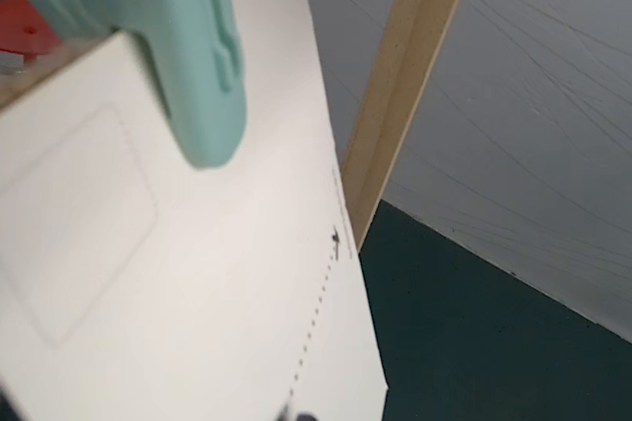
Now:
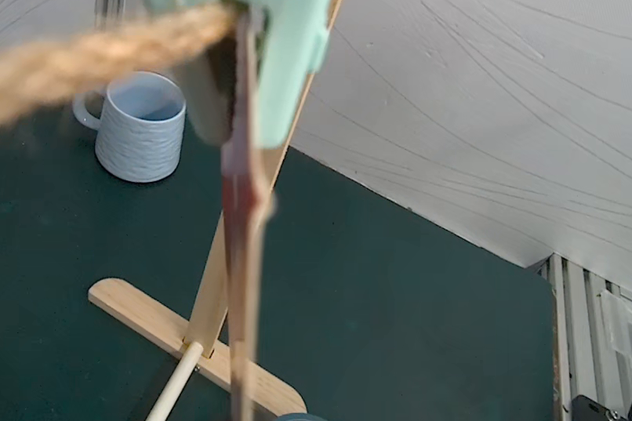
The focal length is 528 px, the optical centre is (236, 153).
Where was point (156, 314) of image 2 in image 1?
hidden
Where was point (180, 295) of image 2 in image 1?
hidden
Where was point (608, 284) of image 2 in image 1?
out of view
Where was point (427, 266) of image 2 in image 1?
[533, 342]
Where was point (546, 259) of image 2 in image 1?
out of view
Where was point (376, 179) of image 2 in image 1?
[476, 239]
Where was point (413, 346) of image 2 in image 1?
out of view
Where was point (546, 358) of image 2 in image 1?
out of view
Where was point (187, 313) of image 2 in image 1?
hidden
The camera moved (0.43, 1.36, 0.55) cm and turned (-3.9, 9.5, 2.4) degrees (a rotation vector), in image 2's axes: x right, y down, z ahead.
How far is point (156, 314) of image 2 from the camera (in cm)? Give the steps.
Same point in image 1: hidden, so can't triangulate
Depth ≈ 49.0 cm
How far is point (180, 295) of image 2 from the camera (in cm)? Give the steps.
Same point in image 1: hidden, so can't triangulate
Depth ≈ 52.5 cm
